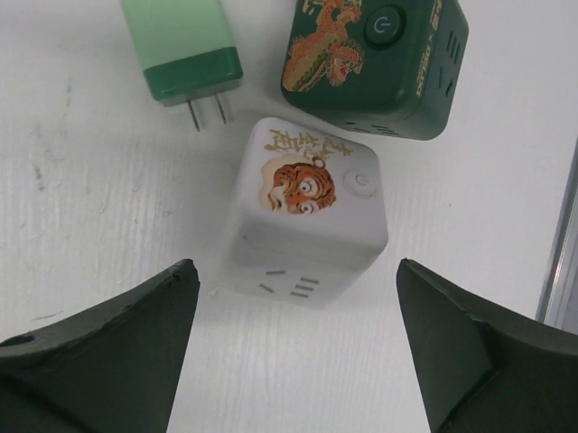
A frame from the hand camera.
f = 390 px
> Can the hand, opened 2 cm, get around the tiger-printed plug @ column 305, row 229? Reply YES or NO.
NO
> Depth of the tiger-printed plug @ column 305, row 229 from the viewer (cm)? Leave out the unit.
13.6
